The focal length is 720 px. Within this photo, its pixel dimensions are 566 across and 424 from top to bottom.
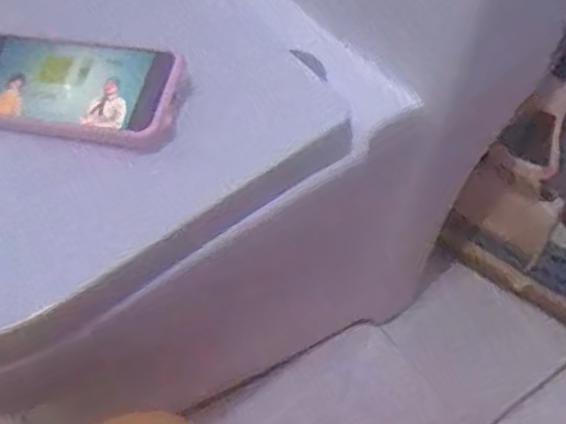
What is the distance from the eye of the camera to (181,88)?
1.728 ft

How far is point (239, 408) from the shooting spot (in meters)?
0.901

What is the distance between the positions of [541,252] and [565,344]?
4.84 inches

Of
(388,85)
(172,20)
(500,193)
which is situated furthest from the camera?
(500,193)

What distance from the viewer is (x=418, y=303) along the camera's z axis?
968mm

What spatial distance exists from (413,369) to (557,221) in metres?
0.256

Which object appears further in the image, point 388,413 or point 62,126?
point 388,413

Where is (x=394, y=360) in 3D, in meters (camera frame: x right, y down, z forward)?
(0.143, 0.190, 0.941)

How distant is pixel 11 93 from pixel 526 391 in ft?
2.301

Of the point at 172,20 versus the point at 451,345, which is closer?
the point at 172,20

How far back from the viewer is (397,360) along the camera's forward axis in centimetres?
94.1

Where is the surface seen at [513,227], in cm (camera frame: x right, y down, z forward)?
(28.8, 1.9, 92.6)

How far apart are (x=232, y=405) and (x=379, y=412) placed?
18.4cm

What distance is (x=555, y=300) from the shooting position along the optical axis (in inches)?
37.01

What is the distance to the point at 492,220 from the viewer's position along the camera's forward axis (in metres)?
0.928

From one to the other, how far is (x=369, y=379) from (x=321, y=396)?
0.066 meters

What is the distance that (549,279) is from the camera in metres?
0.942

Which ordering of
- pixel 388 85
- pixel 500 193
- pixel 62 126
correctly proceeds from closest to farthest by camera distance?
pixel 62 126 < pixel 388 85 < pixel 500 193

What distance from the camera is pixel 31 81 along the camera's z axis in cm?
53.8

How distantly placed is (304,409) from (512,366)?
0.870ft

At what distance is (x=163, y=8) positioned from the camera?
73.2 centimetres

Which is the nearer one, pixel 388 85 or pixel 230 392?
pixel 388 85

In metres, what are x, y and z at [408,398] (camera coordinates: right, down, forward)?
(0.156, 0.234, 0.920)
